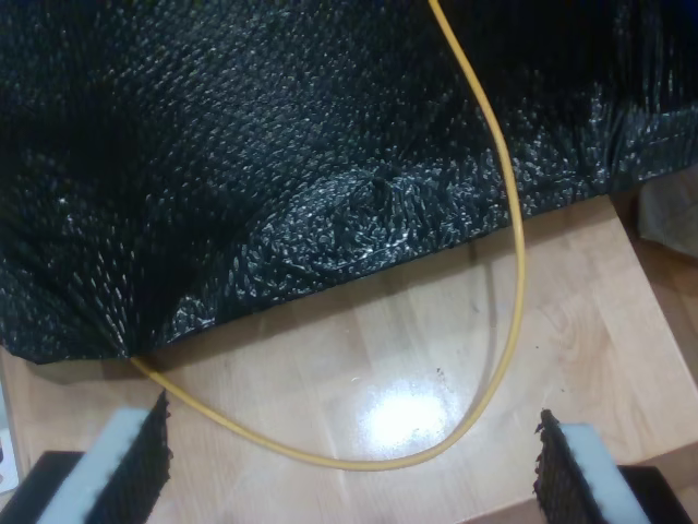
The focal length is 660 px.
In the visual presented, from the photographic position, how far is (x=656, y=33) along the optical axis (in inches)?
18.92

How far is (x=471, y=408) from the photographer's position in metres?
0.485

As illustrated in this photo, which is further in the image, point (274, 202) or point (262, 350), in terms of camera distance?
point (262, 350)

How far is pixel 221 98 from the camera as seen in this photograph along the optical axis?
46.6cm

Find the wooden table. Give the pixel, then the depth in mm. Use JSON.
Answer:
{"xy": [589, 348], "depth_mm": 494}

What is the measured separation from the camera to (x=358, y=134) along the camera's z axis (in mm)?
459

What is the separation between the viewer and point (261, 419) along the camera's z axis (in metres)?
0.485

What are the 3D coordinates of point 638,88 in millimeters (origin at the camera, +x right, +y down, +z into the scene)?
(197, -119, 469)

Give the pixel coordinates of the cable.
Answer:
(520,273)

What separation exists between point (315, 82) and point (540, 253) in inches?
8.43

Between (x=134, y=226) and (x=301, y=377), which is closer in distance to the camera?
(x=134, y=226)

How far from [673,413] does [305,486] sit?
26.8 cm

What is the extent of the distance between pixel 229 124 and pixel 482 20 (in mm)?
197

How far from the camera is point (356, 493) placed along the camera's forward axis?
1.543 ft

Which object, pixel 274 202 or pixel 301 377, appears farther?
pixel 301 377

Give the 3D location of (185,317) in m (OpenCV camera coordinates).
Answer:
(-0.109, 0.037, 0.424)

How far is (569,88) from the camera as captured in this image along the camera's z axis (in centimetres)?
46.8

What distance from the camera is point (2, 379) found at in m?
0.495

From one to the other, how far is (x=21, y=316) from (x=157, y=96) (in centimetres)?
17.2
